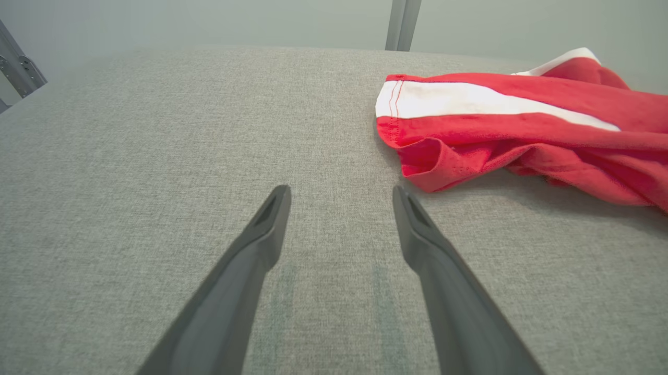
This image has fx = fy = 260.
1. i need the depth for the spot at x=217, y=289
about 6.2 cm
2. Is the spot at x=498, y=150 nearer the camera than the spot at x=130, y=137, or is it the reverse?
the spot at x=498, y=150
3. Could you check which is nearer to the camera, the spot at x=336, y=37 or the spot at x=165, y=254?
the spot at x=165, y=254
